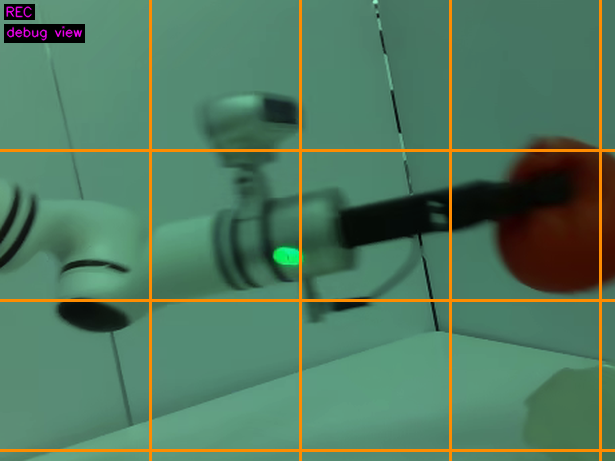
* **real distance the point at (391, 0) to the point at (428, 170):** 21.1 cm
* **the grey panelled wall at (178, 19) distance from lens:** 92.5 cm
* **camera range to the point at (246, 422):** 82.9 cm
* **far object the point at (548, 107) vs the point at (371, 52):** the point at (371, 52)
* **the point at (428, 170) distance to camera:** 99.4 cm
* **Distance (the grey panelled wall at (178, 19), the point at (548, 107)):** 42.6 cm
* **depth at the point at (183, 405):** 95.4 cm
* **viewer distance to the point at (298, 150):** 98.4 cm
